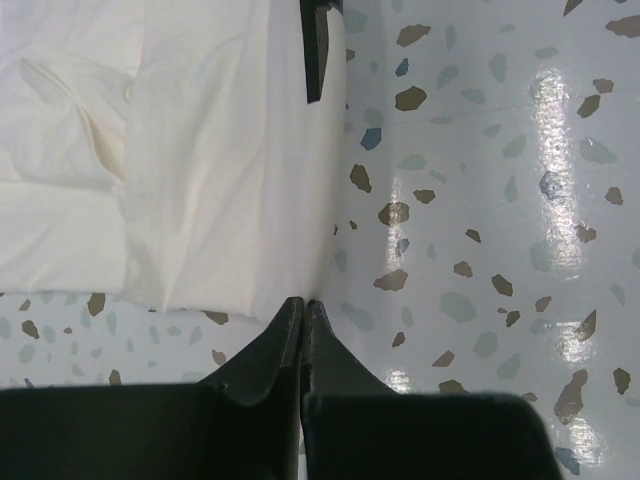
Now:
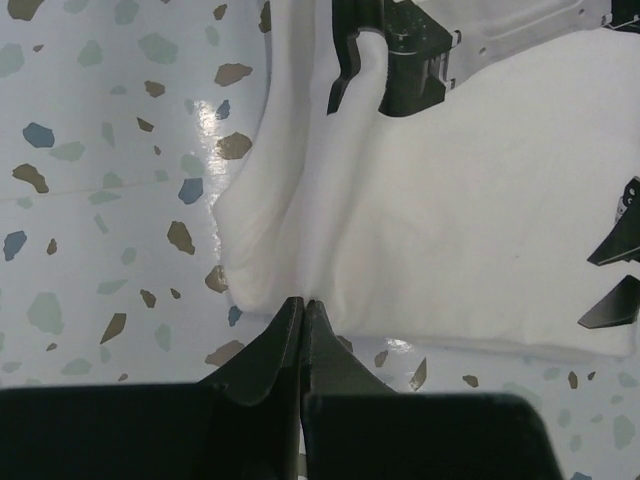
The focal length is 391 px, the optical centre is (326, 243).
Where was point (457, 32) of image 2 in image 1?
out of view
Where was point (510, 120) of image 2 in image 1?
out of view
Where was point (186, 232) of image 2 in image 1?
[365, 174]
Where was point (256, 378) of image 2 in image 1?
on the gripper
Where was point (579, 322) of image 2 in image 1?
out of view
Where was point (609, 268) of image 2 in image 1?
out of view
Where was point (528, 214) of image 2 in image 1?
out of view
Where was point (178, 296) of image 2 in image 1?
[355, 227]
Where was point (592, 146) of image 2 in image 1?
out of view
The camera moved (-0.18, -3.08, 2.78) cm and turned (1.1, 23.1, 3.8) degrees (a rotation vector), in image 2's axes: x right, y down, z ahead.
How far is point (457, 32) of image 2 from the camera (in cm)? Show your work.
Same point in image 1: out of view, so can't triangulate
Estimated depth ≈ 20.2 cm
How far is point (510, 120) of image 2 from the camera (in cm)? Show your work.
Same point in image 1: out of view, so can't triangulate
Estimated depth ≈ 20.7 cm
